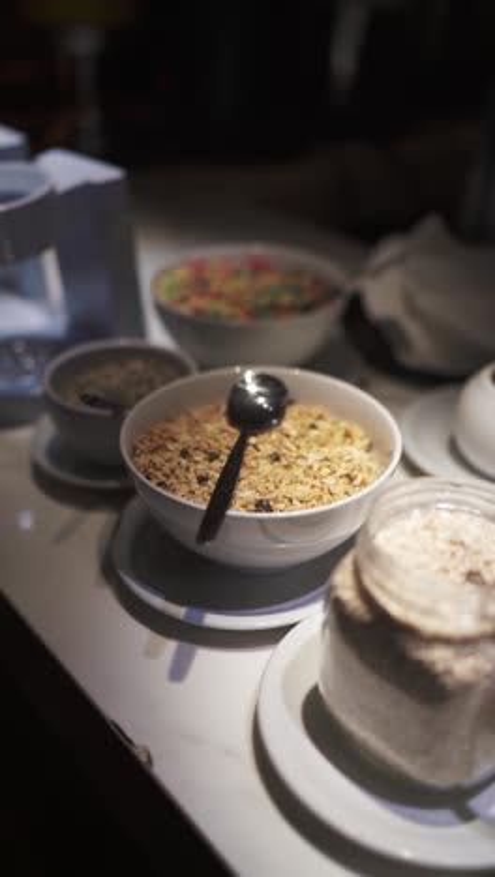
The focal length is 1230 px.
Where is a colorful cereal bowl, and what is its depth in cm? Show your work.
Location: (250, 302)
Edges: (154, 300), (342, 304)
Apparent span = sqrt((342 - 154)**2 + (304 - 300)**2) = 188 px
Physical span ~ 15.1 cm
Depth = focal length * physical span / apparent span = 1230 * 15.1 / 188 = 98.8 cm
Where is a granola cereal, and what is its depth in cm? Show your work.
Location: (267, 463)
Edges: (134, 454), (381, 465)
Apparent span = sqrt((381 - 134)**2 + (465 - 454)**2) = 247 px
Physical span ~ 15.7 cm
Depth = focal length * physical span / apparent span = 1230 * 15.7 / 247 = 78.2 cm
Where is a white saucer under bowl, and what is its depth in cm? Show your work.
Location: (212, 579)
Edges: (113, 553), (319, 609)
Apparent span = sqrt((319 - 113)**2 + (609 - 553)**2) = 213 px
Physical span ~ 13.2 cm
Depth = focal length * physical span / apparent span = 1230 * 13.2 / 213 = 76.2 cm
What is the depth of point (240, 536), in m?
0.708
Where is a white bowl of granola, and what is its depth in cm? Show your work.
Location: (274, 471)
Edges: (124, 460), (394, 467)
Apparent span = sqrt((394 - 124)**2 + (467 - 460)**2) = 270 px
Physical span ~ 16.9 cm
Depth = focal length * physical span / apparent span = 1230 * 16.9 / 270 = 77.0 cm
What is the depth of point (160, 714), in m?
0.694
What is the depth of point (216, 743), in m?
0.679
